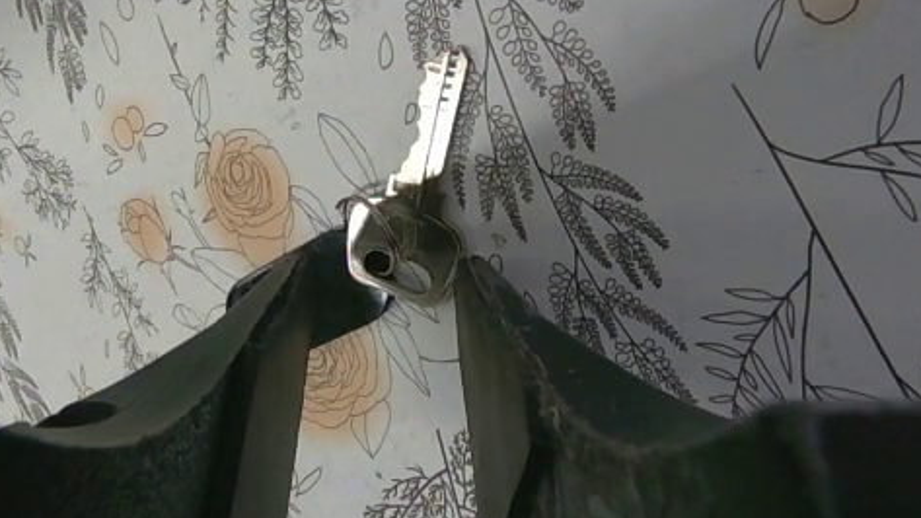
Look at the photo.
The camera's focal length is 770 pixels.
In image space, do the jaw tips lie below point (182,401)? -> no
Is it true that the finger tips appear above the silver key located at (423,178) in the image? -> no
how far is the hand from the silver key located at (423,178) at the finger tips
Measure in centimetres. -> 2.0 cm
